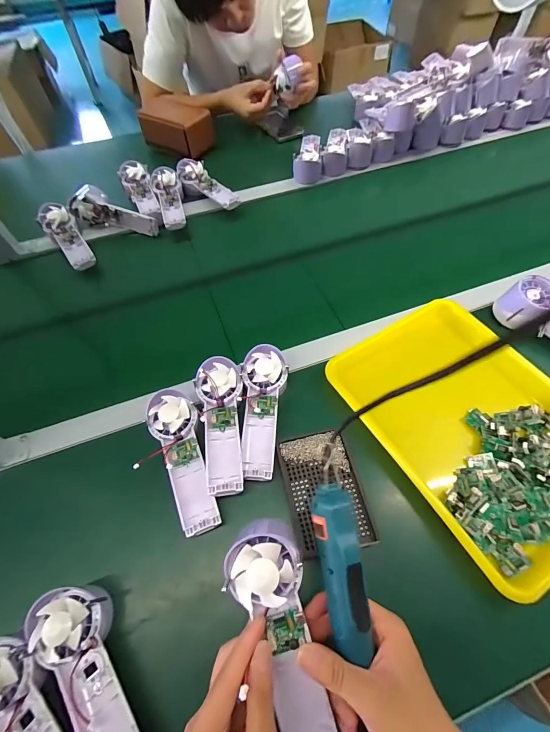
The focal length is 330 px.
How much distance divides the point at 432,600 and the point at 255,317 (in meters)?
0.51

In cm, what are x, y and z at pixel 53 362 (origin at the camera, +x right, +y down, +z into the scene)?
(-50.1, -0.8, 74.1)

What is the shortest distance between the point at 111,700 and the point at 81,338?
73.0 cm

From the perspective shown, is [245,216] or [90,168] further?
[90,168]

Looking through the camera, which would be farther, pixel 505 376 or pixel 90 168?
pixel 90 168

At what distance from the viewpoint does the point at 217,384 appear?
0.43 m

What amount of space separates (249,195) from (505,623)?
790 mm

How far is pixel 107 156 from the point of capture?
111.2 centimetres

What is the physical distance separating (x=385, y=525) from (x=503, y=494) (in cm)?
13.9

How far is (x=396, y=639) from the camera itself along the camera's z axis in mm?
264

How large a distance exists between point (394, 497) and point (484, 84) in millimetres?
968

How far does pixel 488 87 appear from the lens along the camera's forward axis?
2.547 feet

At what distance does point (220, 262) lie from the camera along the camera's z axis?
0.75 m

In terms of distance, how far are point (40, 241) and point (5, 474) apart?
509 millimetres

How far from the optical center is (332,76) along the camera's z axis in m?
2.18

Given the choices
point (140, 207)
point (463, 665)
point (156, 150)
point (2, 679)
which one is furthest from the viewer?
point (156, 150)

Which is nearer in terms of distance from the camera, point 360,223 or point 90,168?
point 360,223

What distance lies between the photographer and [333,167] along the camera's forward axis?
2.440 feet

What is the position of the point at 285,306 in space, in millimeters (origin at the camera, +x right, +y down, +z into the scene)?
(22, -124, 683)

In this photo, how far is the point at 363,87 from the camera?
36.93 inches

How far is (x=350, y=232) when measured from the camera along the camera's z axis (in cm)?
94.5

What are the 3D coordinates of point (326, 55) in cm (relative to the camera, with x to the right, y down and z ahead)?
(32.7, -196.6, 206.9)

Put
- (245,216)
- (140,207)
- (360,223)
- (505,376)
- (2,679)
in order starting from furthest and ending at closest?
1. (360,223)
2. (245,216)
3. (140,207)
4. (505,376)
5. (2,679)
